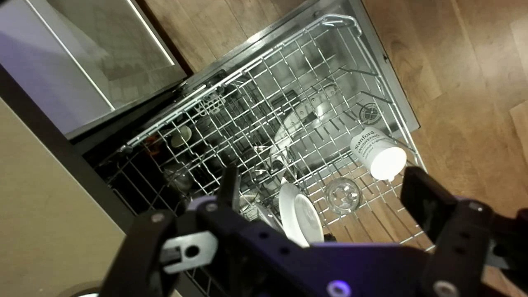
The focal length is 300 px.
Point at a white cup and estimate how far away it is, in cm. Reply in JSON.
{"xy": [375, 153], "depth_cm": 62.1}
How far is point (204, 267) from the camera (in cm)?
11.6
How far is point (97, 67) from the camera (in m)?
0.594
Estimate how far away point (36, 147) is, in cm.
32.0
